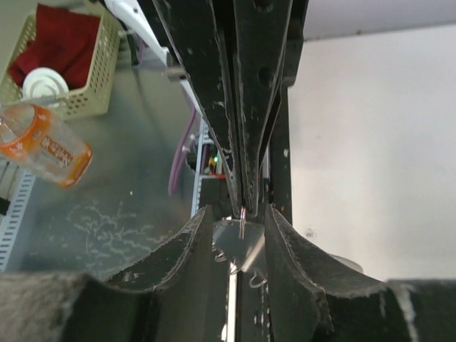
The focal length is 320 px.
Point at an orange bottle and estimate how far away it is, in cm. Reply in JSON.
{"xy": [32, 138], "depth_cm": 48.7}
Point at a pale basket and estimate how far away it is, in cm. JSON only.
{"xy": [85, 101], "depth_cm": 62.0}
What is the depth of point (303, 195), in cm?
51.4
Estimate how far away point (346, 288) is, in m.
0.066
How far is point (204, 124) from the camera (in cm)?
60.8
